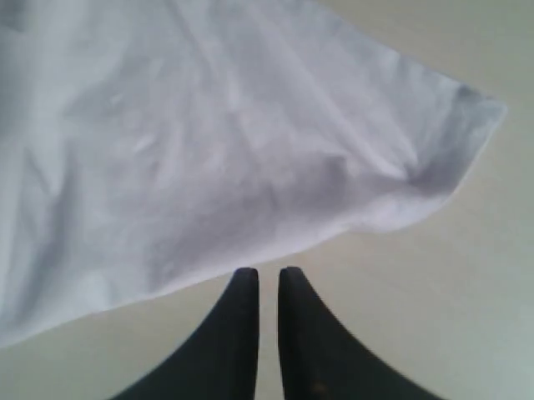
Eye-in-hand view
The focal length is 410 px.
### How far does the TCP still need to travel forward to reach the level of the hem at pixel 251,251?
A: 0.40 metres B: 0.10 metres C: 0.20 metres D: 0.80 metres
B: 0.10 metres

